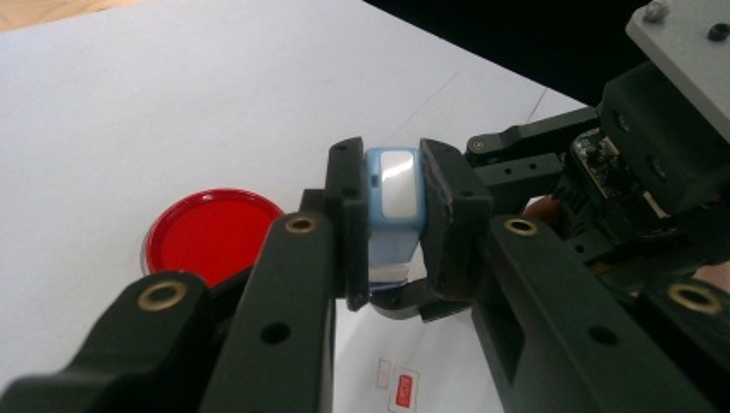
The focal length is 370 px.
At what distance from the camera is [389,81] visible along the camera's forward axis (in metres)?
0.39

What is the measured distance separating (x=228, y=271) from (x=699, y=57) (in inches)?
7.84

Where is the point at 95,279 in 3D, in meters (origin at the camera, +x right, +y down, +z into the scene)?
(-0.136, 0.038, 0.187)

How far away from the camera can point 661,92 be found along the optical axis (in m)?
0.11

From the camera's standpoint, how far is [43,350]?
16.3 cm

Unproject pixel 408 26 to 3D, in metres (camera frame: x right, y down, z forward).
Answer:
(0.059, -0.233, 0.482)

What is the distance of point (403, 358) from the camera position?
0.640ft

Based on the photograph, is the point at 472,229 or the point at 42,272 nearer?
the point at 472,229

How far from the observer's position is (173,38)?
35.5 centimetres

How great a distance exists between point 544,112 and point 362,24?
0.24m

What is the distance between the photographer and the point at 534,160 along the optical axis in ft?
0.50

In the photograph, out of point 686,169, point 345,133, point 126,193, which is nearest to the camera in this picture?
point 686,169

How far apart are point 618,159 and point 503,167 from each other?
4.1 centimetres

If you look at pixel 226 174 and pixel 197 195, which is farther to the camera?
pixel 226 174

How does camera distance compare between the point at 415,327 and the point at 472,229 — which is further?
the point at 415,327

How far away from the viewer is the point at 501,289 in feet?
0.25

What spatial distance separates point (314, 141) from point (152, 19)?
231 mm

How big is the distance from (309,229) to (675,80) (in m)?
0.11

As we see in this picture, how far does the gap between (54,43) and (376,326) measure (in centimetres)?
35.0

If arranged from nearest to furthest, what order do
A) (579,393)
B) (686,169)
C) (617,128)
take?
(579,393) < (686,169) < (617,128)

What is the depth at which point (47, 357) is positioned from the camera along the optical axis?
0.529 ft

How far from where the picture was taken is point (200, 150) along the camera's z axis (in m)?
0.26

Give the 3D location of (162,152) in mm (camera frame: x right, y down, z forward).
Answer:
(-137, -37, 254)
